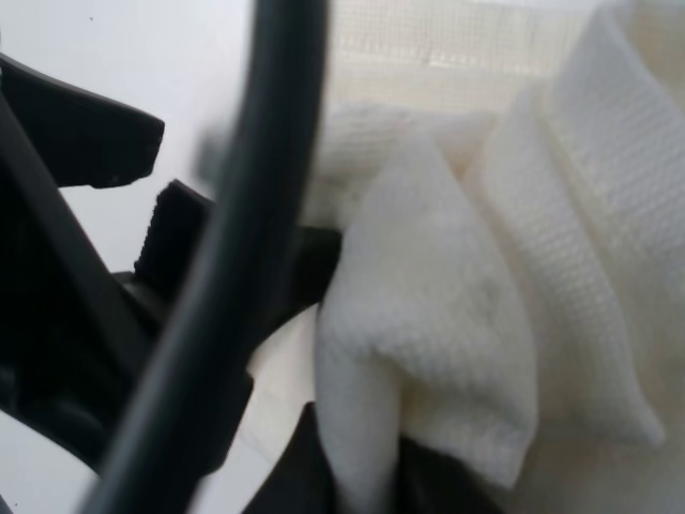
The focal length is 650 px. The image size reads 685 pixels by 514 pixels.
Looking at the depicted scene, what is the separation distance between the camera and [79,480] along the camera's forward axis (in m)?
0.303

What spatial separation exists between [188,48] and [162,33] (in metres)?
0.013

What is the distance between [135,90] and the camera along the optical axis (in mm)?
227

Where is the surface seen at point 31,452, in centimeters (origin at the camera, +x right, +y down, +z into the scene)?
(-15.8, 9.7, 33.1)

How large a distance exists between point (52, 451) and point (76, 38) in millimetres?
193

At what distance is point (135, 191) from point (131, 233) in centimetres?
1.7

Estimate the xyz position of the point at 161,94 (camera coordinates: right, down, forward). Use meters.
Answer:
(-0.061, -0.055, 0.218)

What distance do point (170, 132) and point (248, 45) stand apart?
4.6cm

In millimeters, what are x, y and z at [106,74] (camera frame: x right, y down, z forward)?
(-86, -67, 237)

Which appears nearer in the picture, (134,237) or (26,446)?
(134,237)

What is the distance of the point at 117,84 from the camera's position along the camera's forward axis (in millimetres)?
234

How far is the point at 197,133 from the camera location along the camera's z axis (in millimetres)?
211

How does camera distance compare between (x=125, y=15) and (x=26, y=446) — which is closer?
(x=125, y=15)

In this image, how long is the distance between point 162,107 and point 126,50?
0.084 feet

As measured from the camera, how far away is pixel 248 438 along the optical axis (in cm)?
22.0

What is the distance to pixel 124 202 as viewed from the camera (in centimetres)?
24.3

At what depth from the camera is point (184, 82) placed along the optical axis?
0.691ft

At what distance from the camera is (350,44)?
0.594 feet

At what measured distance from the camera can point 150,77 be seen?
0.723 feet

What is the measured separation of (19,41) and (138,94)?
0.288 ft
